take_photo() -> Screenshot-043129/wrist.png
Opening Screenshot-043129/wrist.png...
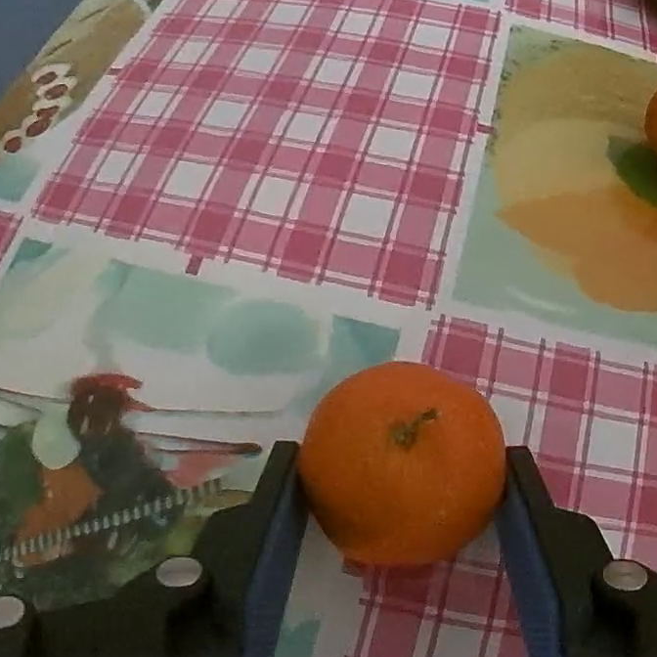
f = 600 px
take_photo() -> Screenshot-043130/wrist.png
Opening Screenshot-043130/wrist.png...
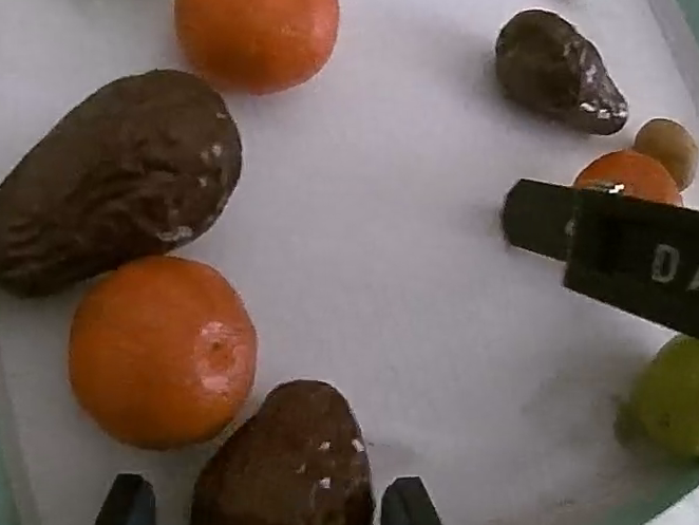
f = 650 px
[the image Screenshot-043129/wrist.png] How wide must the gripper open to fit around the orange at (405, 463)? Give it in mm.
36 mm
